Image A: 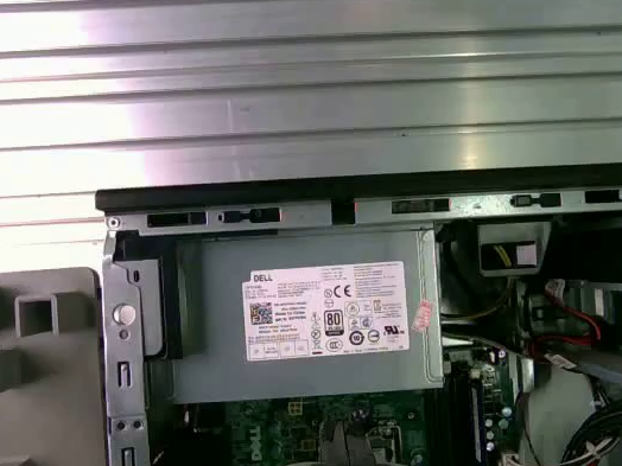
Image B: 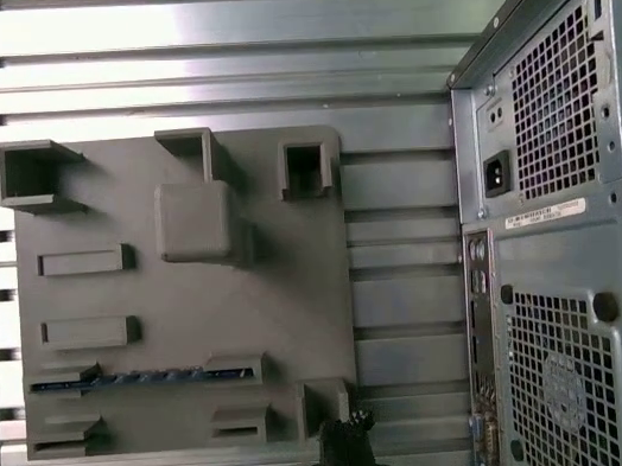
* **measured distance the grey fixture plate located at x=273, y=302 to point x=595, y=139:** 203 mm
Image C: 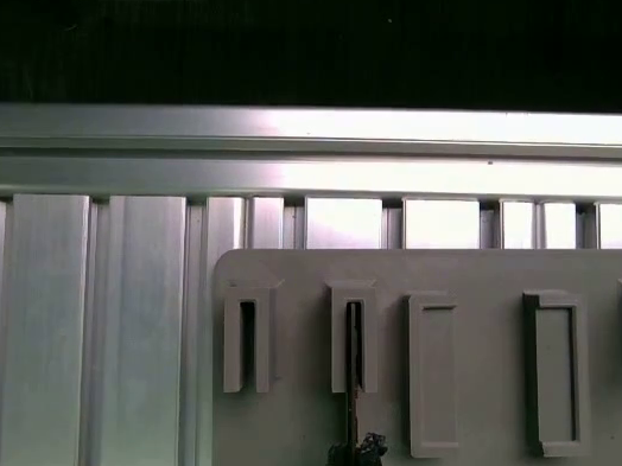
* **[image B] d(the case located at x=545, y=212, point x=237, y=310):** 192 mm
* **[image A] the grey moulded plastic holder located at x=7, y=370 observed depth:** 352 mm
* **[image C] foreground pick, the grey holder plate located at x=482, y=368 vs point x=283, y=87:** the grey holder plate located at x=482, y=368
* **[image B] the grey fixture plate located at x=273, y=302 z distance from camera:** 309 mm
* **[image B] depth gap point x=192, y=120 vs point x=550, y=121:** 101 mm
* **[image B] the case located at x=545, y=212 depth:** 202 mm
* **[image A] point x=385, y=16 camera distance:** 399 mm
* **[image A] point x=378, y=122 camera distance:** 392 mm
